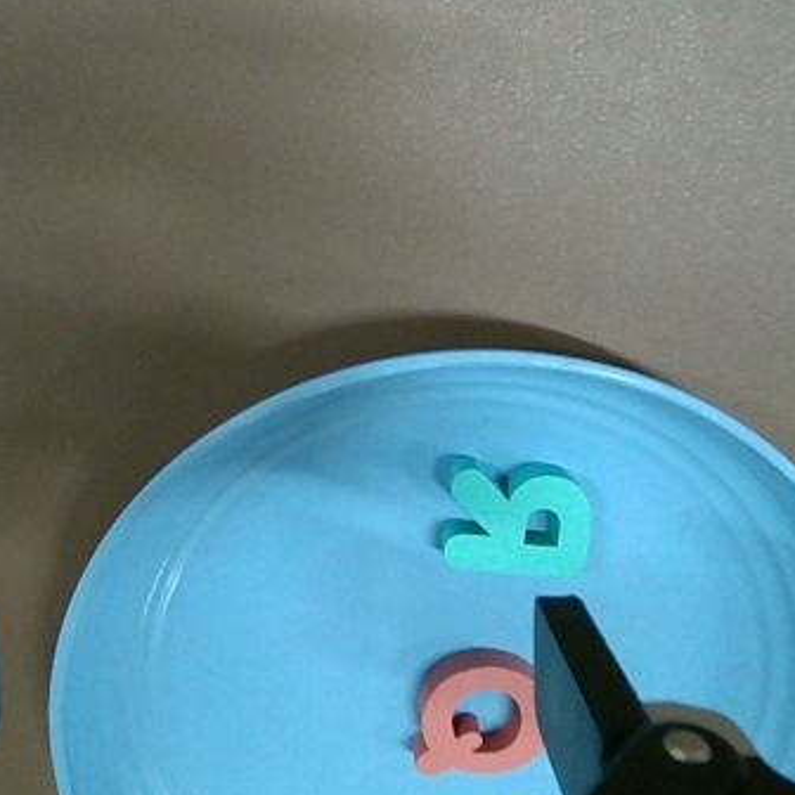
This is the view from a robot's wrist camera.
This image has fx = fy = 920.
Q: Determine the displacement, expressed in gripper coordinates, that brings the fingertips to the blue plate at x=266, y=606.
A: Left by 0.4 cm, down by 2.8 cm and forward by 5.8 cm
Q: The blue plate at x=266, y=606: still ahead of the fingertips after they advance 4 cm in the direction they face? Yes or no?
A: Yes
